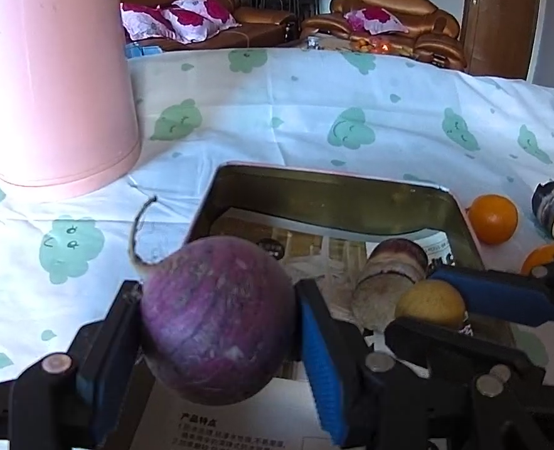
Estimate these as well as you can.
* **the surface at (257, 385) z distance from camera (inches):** 3.8
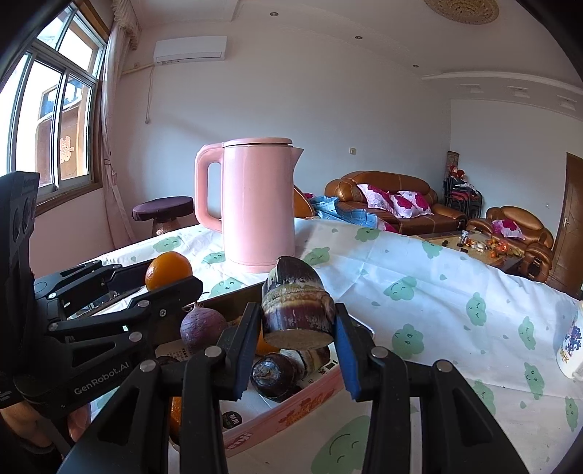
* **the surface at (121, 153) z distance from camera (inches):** 66.5
